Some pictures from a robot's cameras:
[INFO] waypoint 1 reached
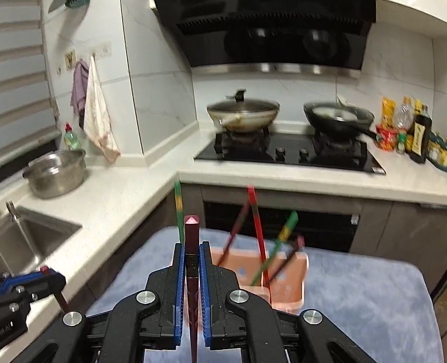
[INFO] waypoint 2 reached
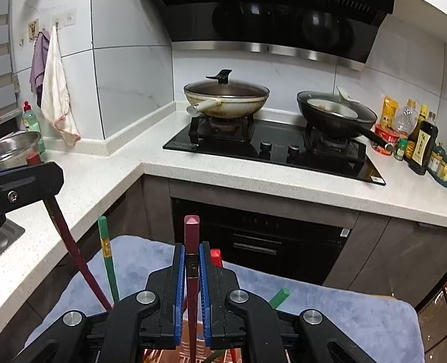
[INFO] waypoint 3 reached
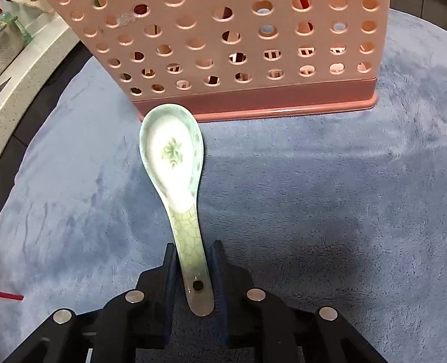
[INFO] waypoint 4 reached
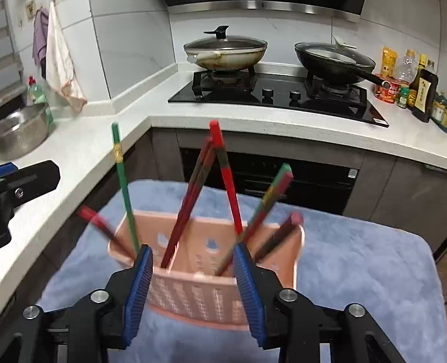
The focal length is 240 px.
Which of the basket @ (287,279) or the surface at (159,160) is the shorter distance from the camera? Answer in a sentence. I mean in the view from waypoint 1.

Weighing the basket @ (287,279) against the surface at (159,160) for camera distance, the nearer is the basket @ (287,279).

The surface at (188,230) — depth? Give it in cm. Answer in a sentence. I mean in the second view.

Measured from the camera, the surface at (188,230) is 11.1 cm away.

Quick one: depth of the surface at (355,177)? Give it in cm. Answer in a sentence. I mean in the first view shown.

The depth of the surface at (355,177) is 73.8 cm.

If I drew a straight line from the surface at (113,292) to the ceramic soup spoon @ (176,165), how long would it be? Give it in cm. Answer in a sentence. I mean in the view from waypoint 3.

The 3D distance between the surface at (113,292) and the ceramic soup spoon @ (176,165) comes to 8.3 cm.

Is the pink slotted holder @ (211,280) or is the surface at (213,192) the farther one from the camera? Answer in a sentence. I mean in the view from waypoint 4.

Of the pink slotted holder @ (211,280) and the surface at (213,192), the camera is farther from the surface at (213,192).

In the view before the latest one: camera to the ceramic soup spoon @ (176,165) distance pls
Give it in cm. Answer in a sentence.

The z-distance from the camera to the ceramic soup spoon @ (176,165) is 13.5 cm.

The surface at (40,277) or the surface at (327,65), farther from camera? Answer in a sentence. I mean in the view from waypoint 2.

As for the surface at (40,277) and the surface at (327,65), the farther away is the surface at (327,65).

